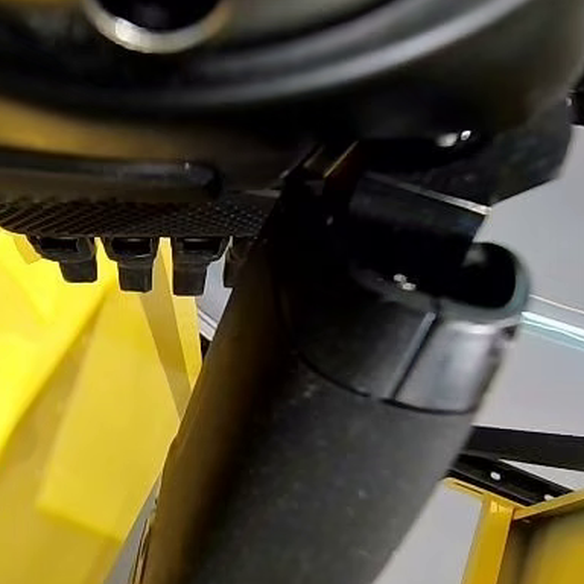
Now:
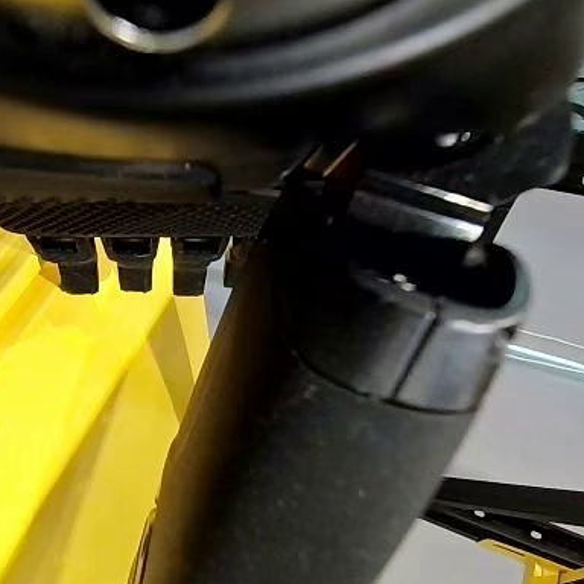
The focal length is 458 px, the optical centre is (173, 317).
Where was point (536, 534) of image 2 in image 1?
[495, 474]
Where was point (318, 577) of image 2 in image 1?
on the gripper
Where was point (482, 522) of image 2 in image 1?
hidden
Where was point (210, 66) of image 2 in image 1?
on the gripper
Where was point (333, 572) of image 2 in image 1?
on the gripper
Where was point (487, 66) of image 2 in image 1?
on the gripper
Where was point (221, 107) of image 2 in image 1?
on the gripper
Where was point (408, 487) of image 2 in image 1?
on the gripper
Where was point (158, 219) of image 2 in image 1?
on the gripper
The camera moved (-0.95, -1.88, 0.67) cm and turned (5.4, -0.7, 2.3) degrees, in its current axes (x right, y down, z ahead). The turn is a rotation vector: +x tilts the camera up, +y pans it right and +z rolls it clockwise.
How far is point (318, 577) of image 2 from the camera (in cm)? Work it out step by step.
Match in image 1: it moves with the camera, so can't triangulate
Depth ~ 7.0 cm
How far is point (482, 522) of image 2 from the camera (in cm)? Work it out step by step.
Match in image 1: hidden, so can't triangulate
Depth ~ 43.8 cm
